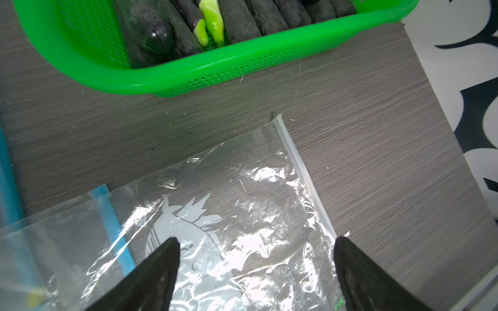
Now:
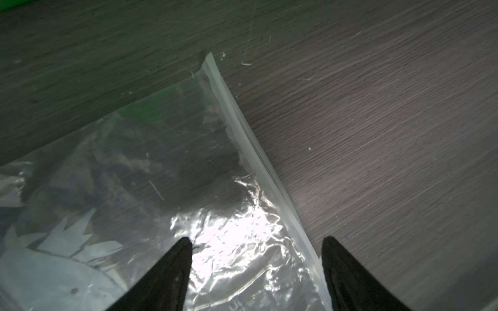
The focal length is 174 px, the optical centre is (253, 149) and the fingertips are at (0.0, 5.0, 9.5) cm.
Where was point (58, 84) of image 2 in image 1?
[202, 125]
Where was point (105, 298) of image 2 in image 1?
[208, 253]
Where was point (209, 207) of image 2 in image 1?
[271, 198]
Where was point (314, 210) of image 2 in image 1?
[332, 206]
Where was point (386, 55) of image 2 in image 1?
[366, 118]
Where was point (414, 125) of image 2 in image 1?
[387, 158]
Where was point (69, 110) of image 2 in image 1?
[205, 138]
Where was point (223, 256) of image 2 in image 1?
[279, 231]
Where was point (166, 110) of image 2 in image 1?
[253, 140]
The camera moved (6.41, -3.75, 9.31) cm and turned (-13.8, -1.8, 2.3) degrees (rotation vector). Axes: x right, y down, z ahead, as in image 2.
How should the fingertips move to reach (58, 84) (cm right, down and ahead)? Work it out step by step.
In image 1: (202, 125)
Lens distortion: small
With the camera's turn undone = (202, 125) rotated by (13.8, 1.8, -2.3) degrees = (203, 83)
Disparity in x = 203 - 58 = 145 px
Pixels from centre = 203 - 253 = -50 px
Depth = (focal length * move right - pixels from centre * move ahead) / disparity = (174 * 6.41 - (-50) * 9.31) / 145 = (1115.34 - (-465.5)) / 145 = 1580.84 / 145 = 10.9 cm
Right of the camera ~ -12.3 cm
Down from the camera ~ -3.9 cm
Offset = (right, down, depth) - fingertips = (-12.3, -3.9, 10.9) - (0.0, 5.0, 9.5) = (-12.3, -8.9, 1.4) cm
Between the fingers? no
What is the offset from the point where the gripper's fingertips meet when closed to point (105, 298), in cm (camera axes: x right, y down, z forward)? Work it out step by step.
In image 1: (208, 253)
Lens distortion: small
With the camera's turn undone = (208, 253) rotated by (13.8, 1.8, -2.3) degrees = (221, 203)
Disparity in x = 221 - 105 = 116 px
Pixels from centre = 221 - 253 = -32 px
Depth = (focal length * move right - pixels from centre * move ahead) / disparity = (174 * 6.41 - (-32) * 9.31) / 116 = (1115.34 - (-297.92)) / 116 = 1413.26 / 116 = 12.2 cm
Right of the camera ~ -10.4 cm
Down from the camera ~ 9.8 cm
Offset = (right, down, depth) - fingertips = (-10.4, 9.8, 12.2) - (0.0, 5.0, 9.5) = (-10.4, 4.8, 2.7) cm
Between the fingers? no
